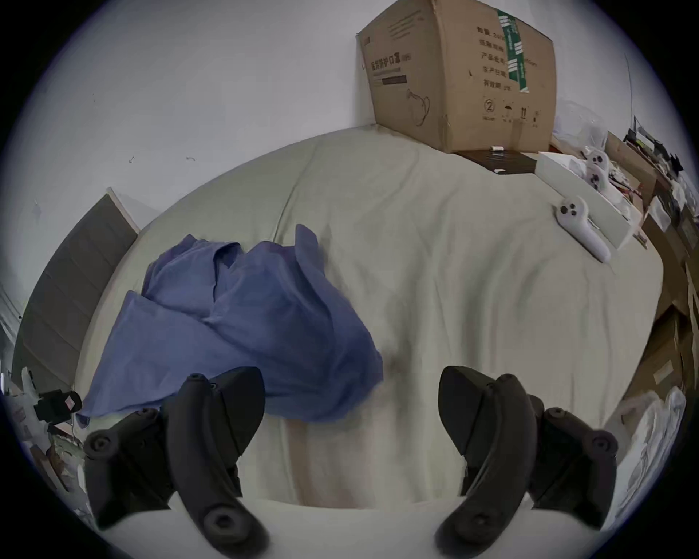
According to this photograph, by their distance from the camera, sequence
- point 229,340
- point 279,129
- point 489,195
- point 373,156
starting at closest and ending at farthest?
point 229,340
point 489,195
point 373,156
point 279,129

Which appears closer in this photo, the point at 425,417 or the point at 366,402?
the point at 425,417

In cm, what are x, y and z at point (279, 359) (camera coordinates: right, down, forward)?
(-6.9, 7.9, 18.7)

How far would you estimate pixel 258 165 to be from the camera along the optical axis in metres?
0.672

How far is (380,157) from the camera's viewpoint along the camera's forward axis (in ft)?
1.457

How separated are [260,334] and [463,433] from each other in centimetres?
20.0

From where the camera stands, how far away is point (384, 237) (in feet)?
0.834

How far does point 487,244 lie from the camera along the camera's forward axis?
0.214 metres

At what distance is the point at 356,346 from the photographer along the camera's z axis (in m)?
0.176

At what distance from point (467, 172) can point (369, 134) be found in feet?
1.545

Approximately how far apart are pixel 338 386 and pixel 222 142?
1087 millimetres

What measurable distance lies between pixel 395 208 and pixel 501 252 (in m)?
0.160

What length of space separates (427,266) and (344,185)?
0.251 meters

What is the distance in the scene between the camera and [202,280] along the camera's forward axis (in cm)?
28.6

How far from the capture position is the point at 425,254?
0.732 feet

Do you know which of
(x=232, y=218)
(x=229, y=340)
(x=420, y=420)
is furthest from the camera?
(x=232, y=218)

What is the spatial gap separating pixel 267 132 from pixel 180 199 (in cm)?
58.2

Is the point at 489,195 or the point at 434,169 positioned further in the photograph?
the point at 434,169

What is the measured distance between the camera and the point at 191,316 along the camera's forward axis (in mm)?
242

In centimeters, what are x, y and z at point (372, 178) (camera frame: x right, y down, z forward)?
(4.5, -19.9, 37.1)

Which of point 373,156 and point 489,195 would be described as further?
point 373,156

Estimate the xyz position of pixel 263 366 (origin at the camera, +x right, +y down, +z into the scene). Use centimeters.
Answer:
(-8.6, 8.6, 18.4)

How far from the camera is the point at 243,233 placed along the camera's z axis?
343mm
